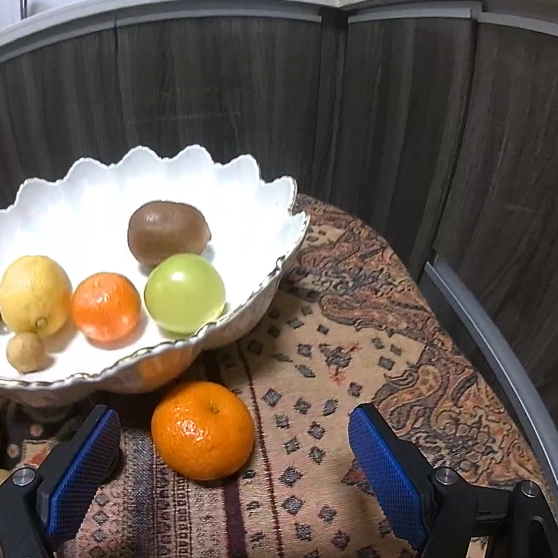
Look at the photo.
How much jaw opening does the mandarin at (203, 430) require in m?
0.045
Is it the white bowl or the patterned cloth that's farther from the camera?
white bowl
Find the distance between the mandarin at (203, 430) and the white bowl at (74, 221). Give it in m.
0.267
